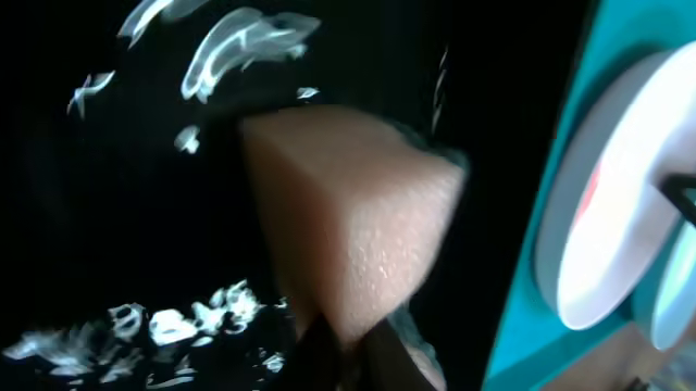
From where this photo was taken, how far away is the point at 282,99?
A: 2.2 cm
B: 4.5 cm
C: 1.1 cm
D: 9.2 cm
D: 9.2 cm
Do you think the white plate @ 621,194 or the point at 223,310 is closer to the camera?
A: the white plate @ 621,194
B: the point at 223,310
B: the point at 223,310
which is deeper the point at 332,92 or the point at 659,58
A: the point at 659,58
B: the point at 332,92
A: the point at 659,58
